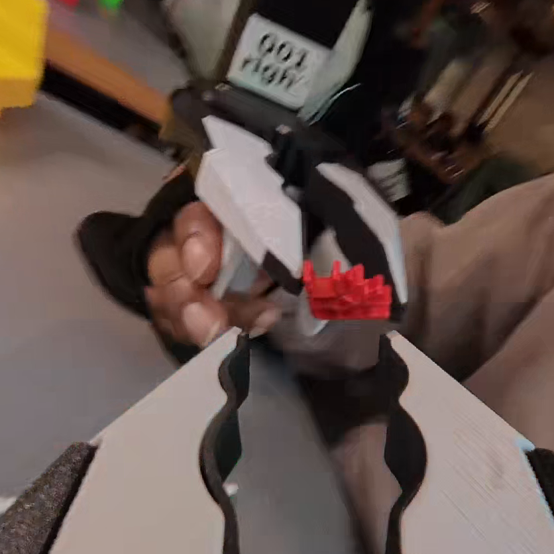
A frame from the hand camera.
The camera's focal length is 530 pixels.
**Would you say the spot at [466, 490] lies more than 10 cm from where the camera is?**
no

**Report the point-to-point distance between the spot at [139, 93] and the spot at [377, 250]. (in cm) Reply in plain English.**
It comes to 56.3 cm.

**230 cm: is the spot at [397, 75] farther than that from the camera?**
no

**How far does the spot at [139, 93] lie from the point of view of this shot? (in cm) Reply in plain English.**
Looks like 68.0 cm.

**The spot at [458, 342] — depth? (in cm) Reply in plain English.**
Maybe 40.3 cm.

